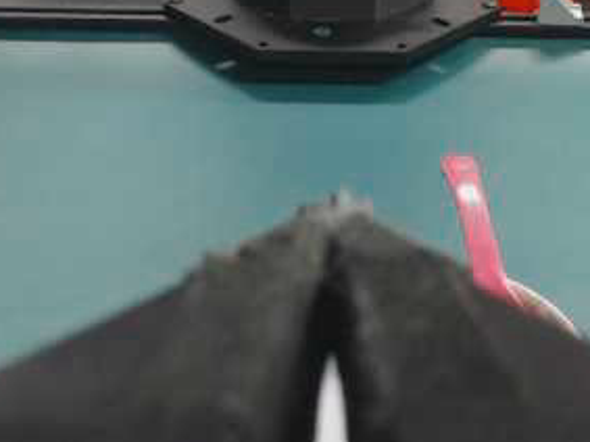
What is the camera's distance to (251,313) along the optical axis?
87 mm

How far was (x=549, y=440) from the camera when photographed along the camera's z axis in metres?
0.07

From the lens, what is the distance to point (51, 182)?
64.3 cm

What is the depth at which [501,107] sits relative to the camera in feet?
2.36

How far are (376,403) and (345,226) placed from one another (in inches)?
1.46

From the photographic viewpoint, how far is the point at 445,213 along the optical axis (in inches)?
24.68

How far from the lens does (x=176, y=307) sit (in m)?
0.09

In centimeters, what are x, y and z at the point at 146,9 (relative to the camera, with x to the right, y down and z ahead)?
(-8.8, -12.6, 79.0)

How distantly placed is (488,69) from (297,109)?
12.2 cm

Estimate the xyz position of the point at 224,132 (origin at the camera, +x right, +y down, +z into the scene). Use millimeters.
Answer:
(-37, -46, 687)

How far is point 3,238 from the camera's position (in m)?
0.60

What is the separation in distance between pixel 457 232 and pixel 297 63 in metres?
0.17

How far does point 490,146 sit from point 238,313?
60.8cm

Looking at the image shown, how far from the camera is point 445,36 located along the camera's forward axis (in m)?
0.75

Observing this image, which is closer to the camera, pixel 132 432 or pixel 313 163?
pixel 132 432

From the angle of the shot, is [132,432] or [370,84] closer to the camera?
[132,432]

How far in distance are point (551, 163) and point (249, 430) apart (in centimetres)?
61.6

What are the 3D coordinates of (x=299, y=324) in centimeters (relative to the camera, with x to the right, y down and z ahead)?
(0.0, 0.7, 9.3)

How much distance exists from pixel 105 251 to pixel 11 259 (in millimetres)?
41

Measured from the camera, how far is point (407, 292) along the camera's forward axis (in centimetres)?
8.9

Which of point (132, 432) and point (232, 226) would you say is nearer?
point (132, 432)
